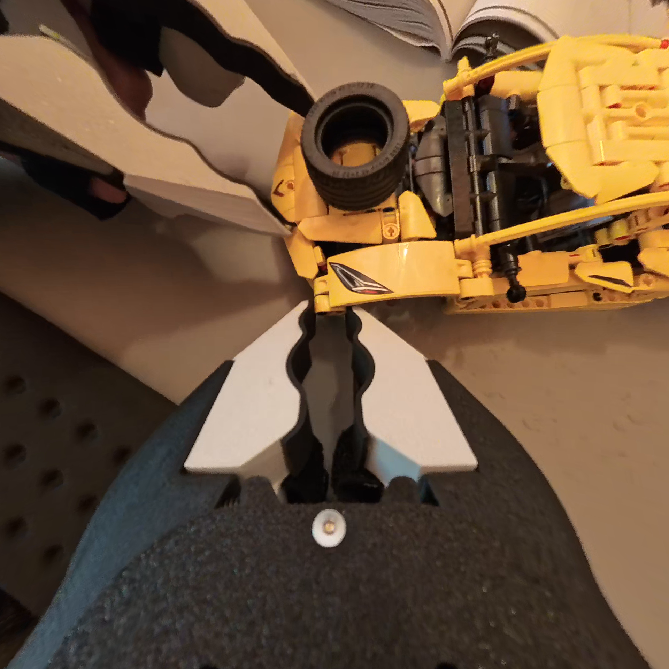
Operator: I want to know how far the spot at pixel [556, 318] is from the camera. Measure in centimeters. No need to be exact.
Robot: 16
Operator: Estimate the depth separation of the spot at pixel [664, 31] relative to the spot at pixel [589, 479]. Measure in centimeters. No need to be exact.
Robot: 3
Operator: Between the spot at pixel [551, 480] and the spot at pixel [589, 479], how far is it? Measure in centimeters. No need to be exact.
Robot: 2
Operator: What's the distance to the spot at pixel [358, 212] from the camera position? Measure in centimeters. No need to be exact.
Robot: 13
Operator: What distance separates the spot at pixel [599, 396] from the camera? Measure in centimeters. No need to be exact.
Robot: 16
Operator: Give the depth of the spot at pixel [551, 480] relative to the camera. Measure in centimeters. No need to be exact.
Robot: 15
